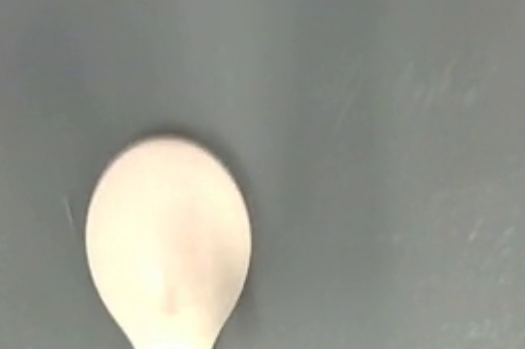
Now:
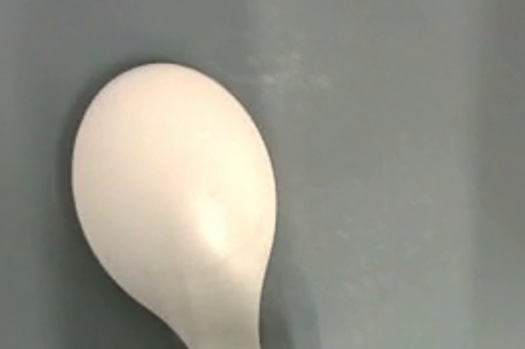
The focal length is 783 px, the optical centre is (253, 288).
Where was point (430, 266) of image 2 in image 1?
out of view
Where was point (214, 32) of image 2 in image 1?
[377, 48]
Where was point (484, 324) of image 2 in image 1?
out of view
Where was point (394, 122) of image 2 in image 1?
out of view
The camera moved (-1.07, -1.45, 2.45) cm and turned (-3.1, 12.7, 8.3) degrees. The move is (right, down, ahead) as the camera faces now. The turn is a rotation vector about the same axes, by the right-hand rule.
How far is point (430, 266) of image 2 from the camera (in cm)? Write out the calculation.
Match in image 1: out of view, so can't triangulate
Depth by eye ≈ 15.9 cm
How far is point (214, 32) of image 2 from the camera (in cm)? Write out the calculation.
Match in image 1: (377, 48)
Lens distortion: small
Corrected for the turn = (377, 48) rotated by (3.1, -12.7, -8.3) degrees = (164, -1)
Disparity in x = 164 - 214 = -50 px
Pixels from centre = 164 - 253 = -89 px
Depth = (focal length × move right - pixels from centre × move ahead) / disparity = (783 × (-1.07) - (-89) × 2.45) / (-50) = (-837.81 - (-218.05)) / (-50) = -619.76 / (-50) = 12.4 cm
